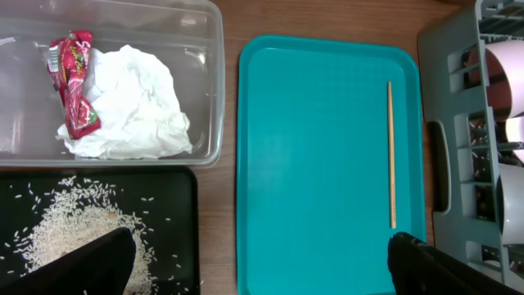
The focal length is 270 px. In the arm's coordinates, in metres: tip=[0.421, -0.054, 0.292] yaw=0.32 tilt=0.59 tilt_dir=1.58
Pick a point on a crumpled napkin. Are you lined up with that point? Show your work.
Crumpled napkin: at (134, 115)
Where the gripper would land: (219, 191)
Gap right in the image ≈ -0.114 m
Gap up in the image ≈ 0.099 m
Image right, in the arm's axes = (cos(yaw), sin(yaw)) = (cos(0.32), sin(0.32)) = (0.949, 0.315)
Image up, in the arm's axes = (-sin(yaw), cos(yaw)) = (-0.315, 0.949)
Move = gap right × image right + gap up × image up = -0.114 × (0.949, 0.315) + 0.099 × (-0.315, 0.949) = (-0.139, 0.058) m
New position = tip + move = (0.421, -0.054) + (-0.139, 0.058) = (0.282, 0.004) m
Distance to move = √((-0.139)² + 0.058²) = 0.151 m
Lined up (within 0.02 m)? 0.151 ≥ 0.02, so no
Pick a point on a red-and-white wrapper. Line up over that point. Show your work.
Red-and-white wrapper: at (74, 82)
Where the gripper would land: (219, 191)
Gap right in the image ≈ -0.178 m
Gap up in the image ≈ 0.131 m
Image right, in the arm's axes = (cos(yaw), sin(yaw)) = (cos(0.32), sin(0.32)) = (0.949, 0.315)
Image up, in the arm's axes = (-sin(yaw), cos(yaw)) = (-0.315, 0.949)
Move = gap right × image right + gap up × image up = -0.178 × (0.949, 0.315) + 0.131 × (-0.315, 0.949) = (-0.210, 0.068) m
New position = tip + move = (0.421, -0.054) + (-0.210, 0.068) = (0.211, 0.014) m
Distance to move = √((-0.210)² + 0.068²) = 0.221 m
Lined up before moving (within 0.02 m)? 0.221 ≥ 0.02, so no
